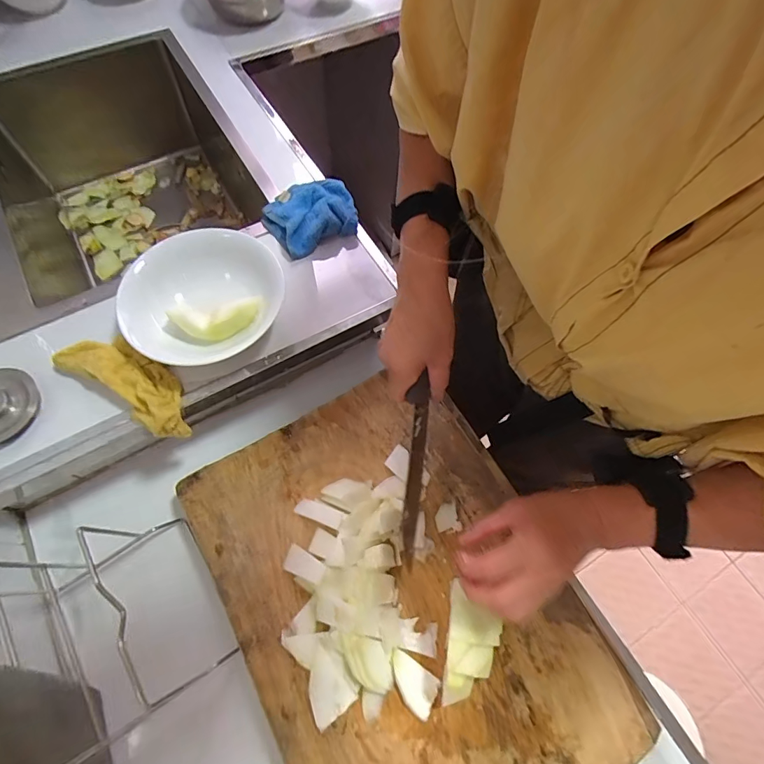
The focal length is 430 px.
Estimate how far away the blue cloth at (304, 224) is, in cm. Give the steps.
Opposite edges: (268, 232), (351, 195)
True size ≈ 11.6 cm
Apparent size = √((351 − 268)² + (232 − 195)²) = 91 px
Distance from the camera = focal length × true size / apparent size = 430 × 11.6 / 91 = 54.8 cm
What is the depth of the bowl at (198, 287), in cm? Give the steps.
Opposite edges: (115, 297), (284, 297)
True size ≈ 18.5 cm
Apparent size = 284 − 115 = 169 px
Distance from the camera = focal length × true size / apparent size = 430 × 18.5 / 169 = 47.1 cm
